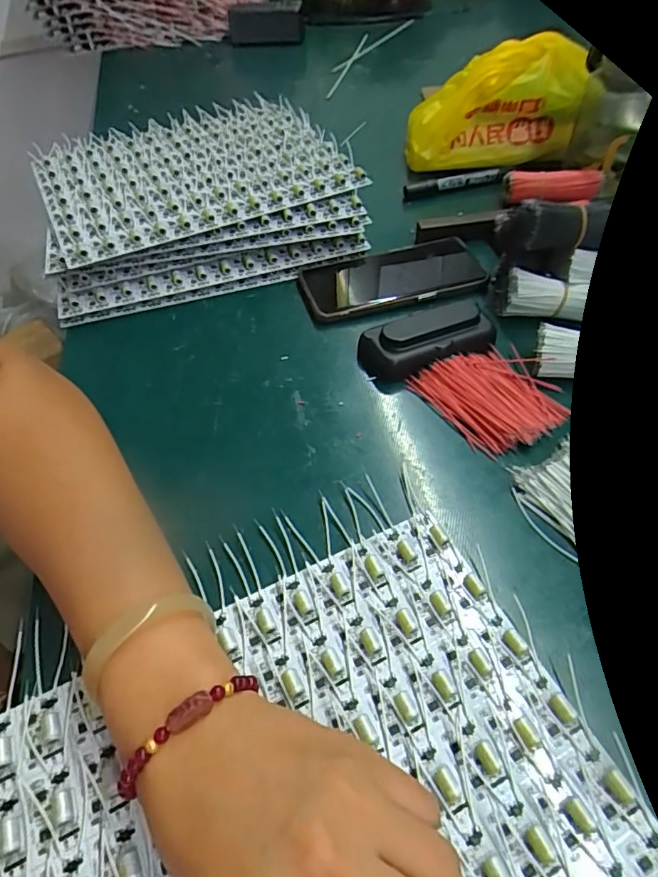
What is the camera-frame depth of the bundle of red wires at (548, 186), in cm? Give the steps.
Edges: (505, 187), (601, 184)
Real span across the line of sight ≈ 9.9 cm
Apparent span = √((601 - 505)² + (187 - 184)²) = 96 px
Focal length ≈ 510 px
Depth = focal length · real span / apparent span = 510 · 9.9 / 96 = 52.6 cm
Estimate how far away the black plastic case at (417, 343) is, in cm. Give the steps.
Edges: (360, 368), (489, 318)
Real span across the line of sight ≈ 10.9 cm
Apparent span = √((489 - 360)² + (368 - 318)²) = 138 px
Depth = focal length · real span / apparent span = 510 · 10.9 / 138 = 40.3 cm
